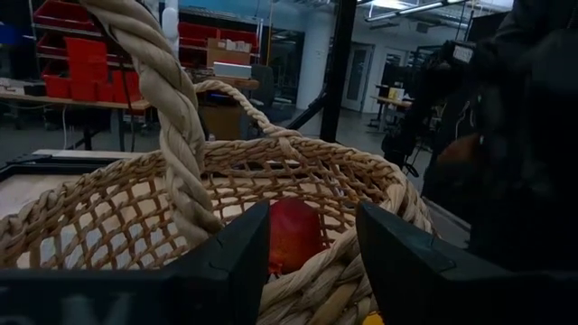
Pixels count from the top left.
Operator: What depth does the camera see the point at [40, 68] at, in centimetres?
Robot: Close to 389.7cm.
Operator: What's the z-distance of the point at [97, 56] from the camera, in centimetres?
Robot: It's 193.3cm away.
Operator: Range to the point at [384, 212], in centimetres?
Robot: Looks like 9.5cm.
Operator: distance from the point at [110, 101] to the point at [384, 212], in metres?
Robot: 2.364m
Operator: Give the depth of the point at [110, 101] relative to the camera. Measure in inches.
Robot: 79.6in from the camera.
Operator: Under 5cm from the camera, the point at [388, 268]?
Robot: No.
